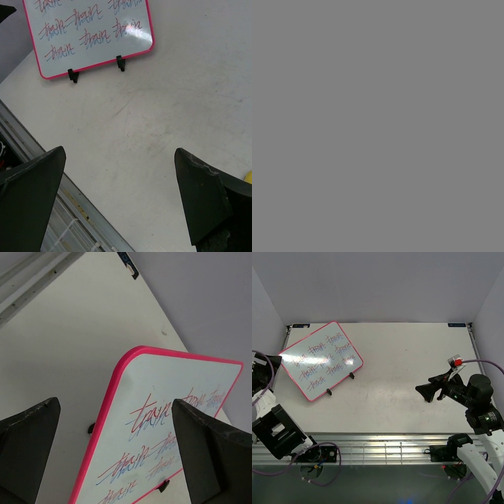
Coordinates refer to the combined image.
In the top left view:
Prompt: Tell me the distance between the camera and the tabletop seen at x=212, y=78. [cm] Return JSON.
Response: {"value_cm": 44.4}

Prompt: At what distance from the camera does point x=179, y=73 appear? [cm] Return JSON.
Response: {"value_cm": 48.2}

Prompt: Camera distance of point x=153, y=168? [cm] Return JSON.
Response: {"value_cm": 40.4}

